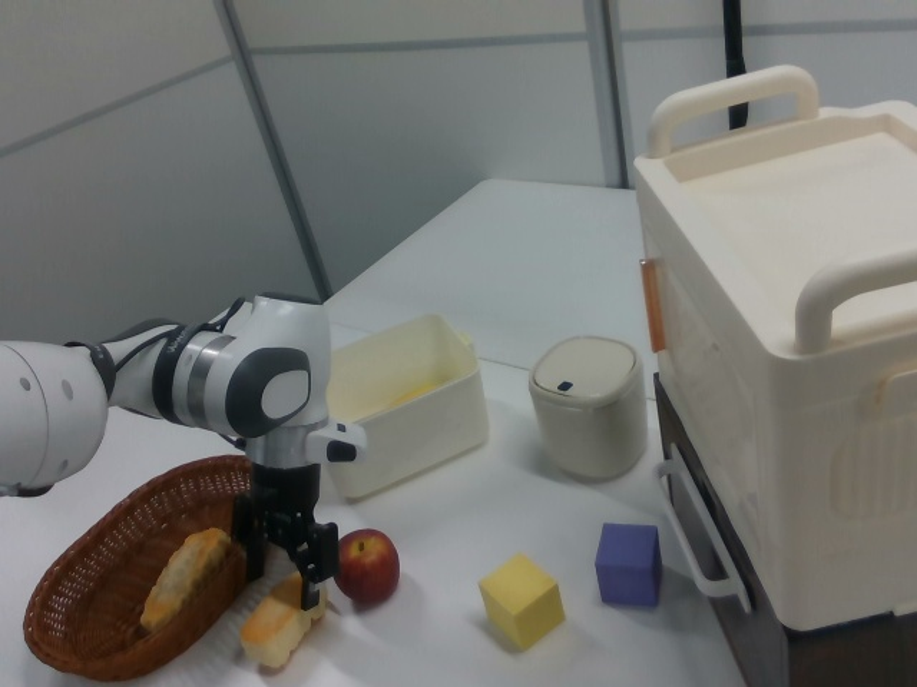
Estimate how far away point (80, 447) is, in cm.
62.2
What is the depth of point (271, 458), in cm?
90.9
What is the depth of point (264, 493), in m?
0.93
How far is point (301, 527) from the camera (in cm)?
94.2
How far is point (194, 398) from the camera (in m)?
0.81
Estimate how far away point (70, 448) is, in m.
0.61
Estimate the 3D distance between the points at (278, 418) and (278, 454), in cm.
8.5
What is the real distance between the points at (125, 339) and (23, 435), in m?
0.28
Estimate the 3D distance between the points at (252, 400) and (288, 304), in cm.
11.6
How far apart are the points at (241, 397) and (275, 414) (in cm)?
4.4
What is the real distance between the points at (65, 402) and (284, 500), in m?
0.36
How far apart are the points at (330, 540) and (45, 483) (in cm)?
37.3
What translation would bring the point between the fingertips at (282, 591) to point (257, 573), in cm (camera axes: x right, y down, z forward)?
-3.5, -1.5, 2.3
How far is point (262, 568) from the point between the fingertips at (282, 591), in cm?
4.5
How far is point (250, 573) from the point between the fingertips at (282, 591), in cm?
4.7
